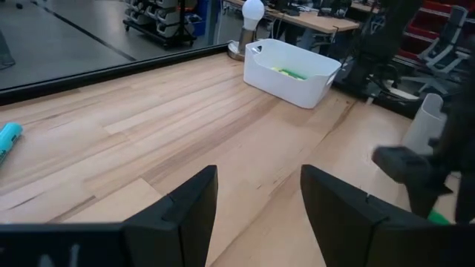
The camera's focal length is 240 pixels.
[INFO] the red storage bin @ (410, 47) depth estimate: 350.7 centimetres
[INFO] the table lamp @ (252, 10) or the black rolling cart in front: the table lamp
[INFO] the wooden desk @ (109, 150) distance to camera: 32.1 centimetres
